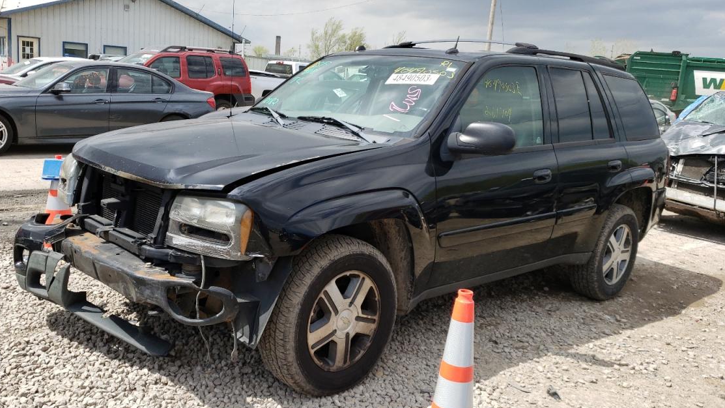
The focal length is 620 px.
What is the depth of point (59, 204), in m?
4.125
